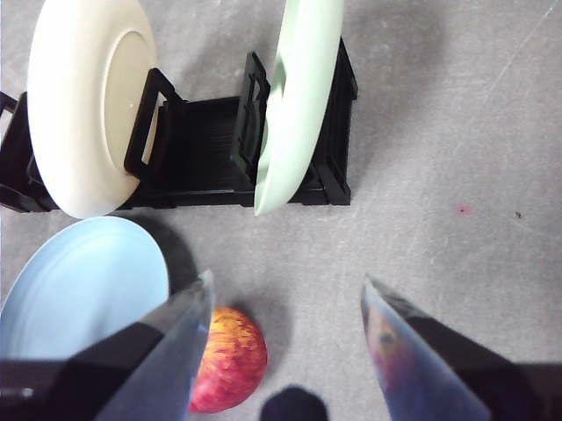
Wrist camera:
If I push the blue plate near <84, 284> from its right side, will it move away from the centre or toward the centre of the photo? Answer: away from the centre
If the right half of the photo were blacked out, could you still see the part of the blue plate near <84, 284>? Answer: yes
